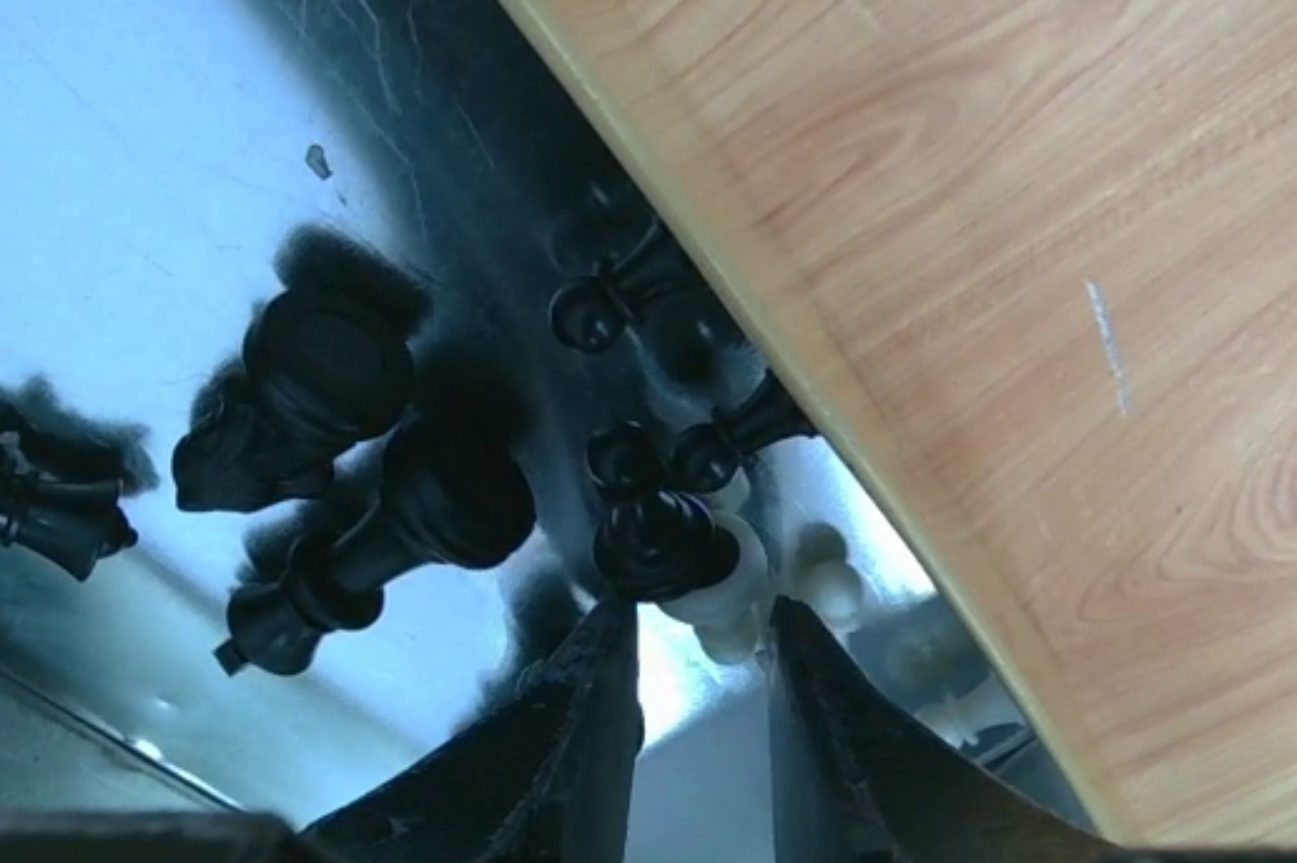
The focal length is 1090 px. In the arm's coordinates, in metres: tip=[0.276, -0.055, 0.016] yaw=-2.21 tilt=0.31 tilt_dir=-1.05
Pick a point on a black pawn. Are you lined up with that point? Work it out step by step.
Black pawn: at (656, 543)
Where the gripper would land: (704, 621)
Gap right in the picture: about -0.007 m
Gap up in the picture: about 0.017 m
Picture right, in the arm's axes = (cos(yaw), sin(yaw)) = (cos(-2.21), sin(-2.21)) = (-0.597, -0.803)
Picture up, in the arm's axes = (-sin(yaw), cos(yaw)) = (0.803, -0.597)
Move = gap right * picture right + gap up * picture up = -0.007 * (-0.597, -0.803) + 0.017 * (0.803, -0.597) = (0.018, -0.005) m
Target = tip + move = (0.276, -0.055) + (0.018, -0.005) = (0.294, -0.060) m
Length of the move = sqrt(0.018^2 + (-0.005)^2) = 0.019 m
Lined up (within 0.02 m)? 0.019 < 0.02, so yes
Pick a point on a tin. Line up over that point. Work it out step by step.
Tin: at (11, 131)
Where the gripper would land: (704, 621)
Gap right in the picture: about -0.070 m
Gap up in the picture: about 0.067 m
Picture right, in the arm's axes = (cos(yaw), sin(yaw)) = (cos(-2.21), sin(-2.21)) = (-0.597, -0.803)
Picture up, in the arm's axes = (-sin(yaw), cos(yaw)) = (0.803, -0.597)
Move = gap right * picture right + gap up * picture up = -0.070 * (-0.597, -0.803) + 0.067 * (0.803, -0.597) = (0.096, 0.016) m
Target = tip + move = (0.276, -0.055) + (0.096, 0.016) = (0.372, -0.039) m
Length of the move = sqrt(0.096^2 + 0.016^2) = 0.097 m
Lined up already (within 0.02 m)? 0.097 >= 0.02, so no
